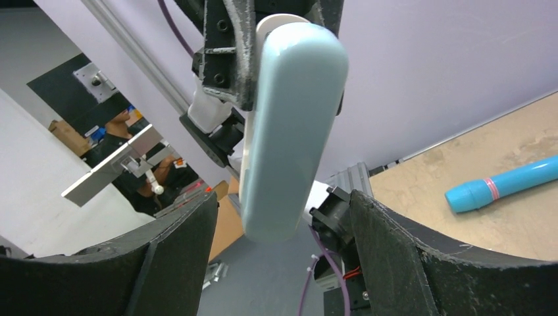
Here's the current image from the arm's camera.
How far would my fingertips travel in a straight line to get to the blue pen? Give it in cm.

42.6 cm

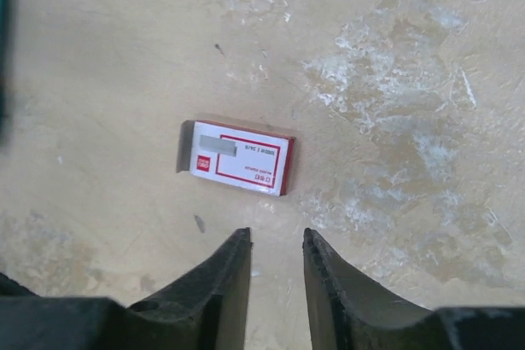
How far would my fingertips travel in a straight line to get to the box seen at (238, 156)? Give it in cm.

10.5 cm

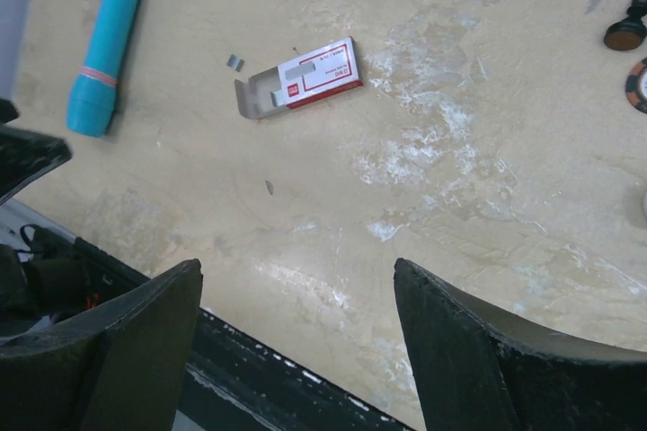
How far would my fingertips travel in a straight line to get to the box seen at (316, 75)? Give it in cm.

22.8 cm

